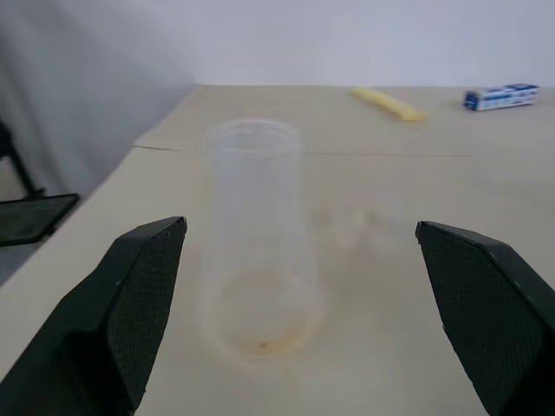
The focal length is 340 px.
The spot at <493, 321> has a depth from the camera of 0.068 m.
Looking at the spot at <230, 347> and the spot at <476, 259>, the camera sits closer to the spot at <476, 259>.
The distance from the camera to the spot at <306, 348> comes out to 0.206 m.
